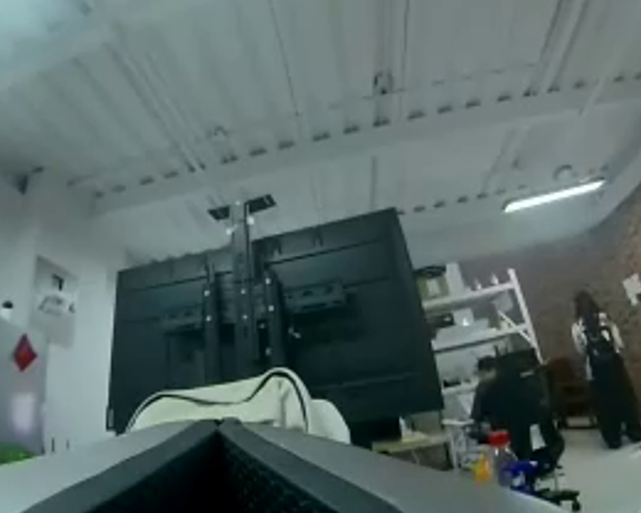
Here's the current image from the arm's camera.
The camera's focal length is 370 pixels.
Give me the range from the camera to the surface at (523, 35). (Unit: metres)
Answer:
2.778 metres
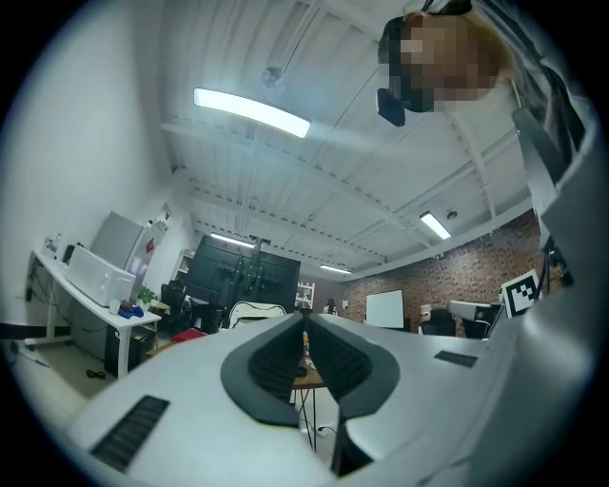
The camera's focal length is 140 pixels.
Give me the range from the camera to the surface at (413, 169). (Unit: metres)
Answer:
2.035 metres
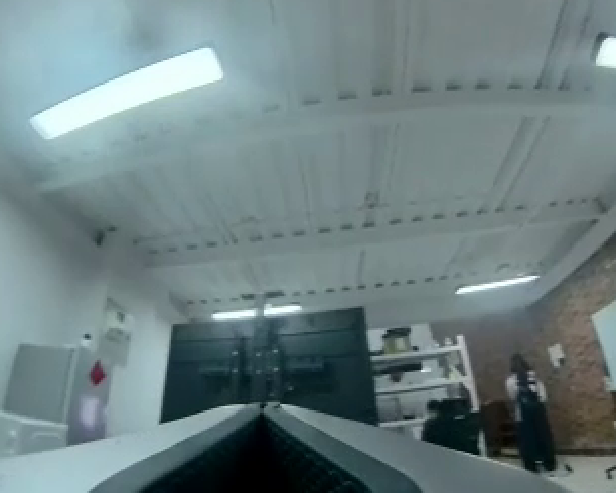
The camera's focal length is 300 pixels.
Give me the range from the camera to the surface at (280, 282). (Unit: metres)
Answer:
5.211 metres
